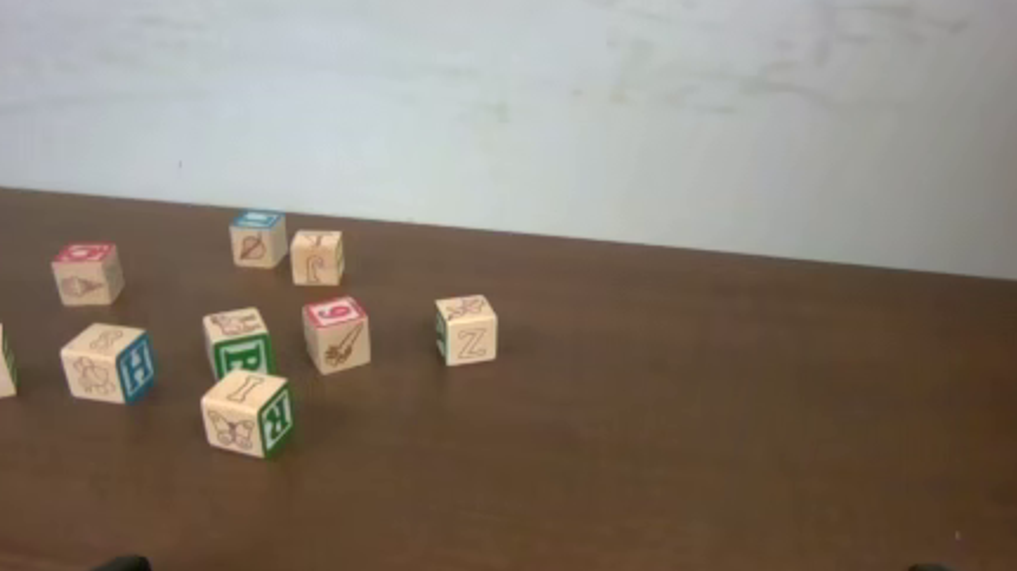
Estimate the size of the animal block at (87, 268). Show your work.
Physical size ≈ 3.8 cm
Opposite edges: (86, 243), (90, 302)
Size in pixels = sqrt((90 - 86)^2 + (302 - 243)^2) = 59 px
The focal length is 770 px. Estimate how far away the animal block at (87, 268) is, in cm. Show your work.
Depth = focal length * physical size / size in pixels = 770 * 3.8 / 59 = 49.6 cm
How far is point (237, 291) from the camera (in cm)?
51.7
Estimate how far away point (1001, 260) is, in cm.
59.9
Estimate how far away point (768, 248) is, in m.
0.62
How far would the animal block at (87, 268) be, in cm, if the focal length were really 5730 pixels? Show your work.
Depth = focal length * physical size / size in pixels = 5730 * 3.8 / 59 = 369.1 cm
